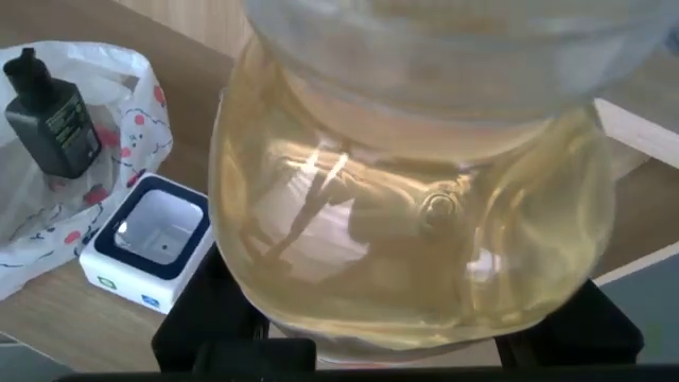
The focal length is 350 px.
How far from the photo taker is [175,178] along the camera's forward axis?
424 mm

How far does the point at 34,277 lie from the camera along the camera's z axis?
0.304 m

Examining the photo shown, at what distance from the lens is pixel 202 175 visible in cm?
44.2

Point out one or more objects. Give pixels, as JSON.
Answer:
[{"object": "bottle", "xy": [414, 202]}]
